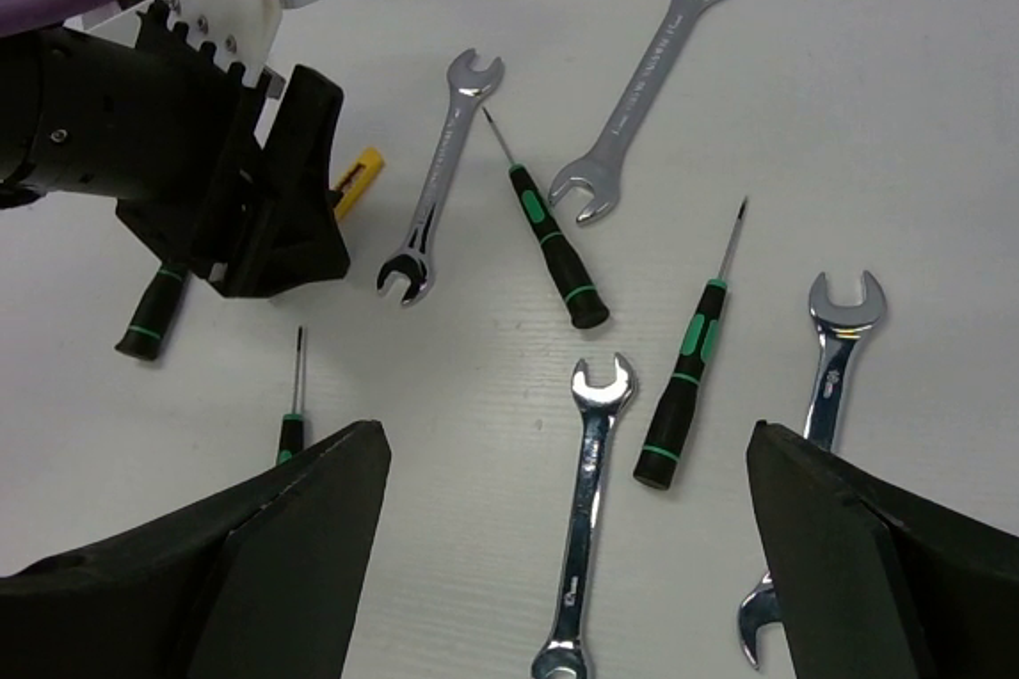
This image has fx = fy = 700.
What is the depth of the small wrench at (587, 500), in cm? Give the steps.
Real span ≈ 11.8 cm
Edges: (563, 671), (603, 388)
Apparent span = sqrt((603 - 563)^2 + (671 - 388)^2) = 286 px
Depth = focal length * real span / apparent span = 700 * 11.8 / 286 = 28.9 cm
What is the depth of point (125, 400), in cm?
37.2
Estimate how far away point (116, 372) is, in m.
0.38
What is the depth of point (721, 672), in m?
0.27
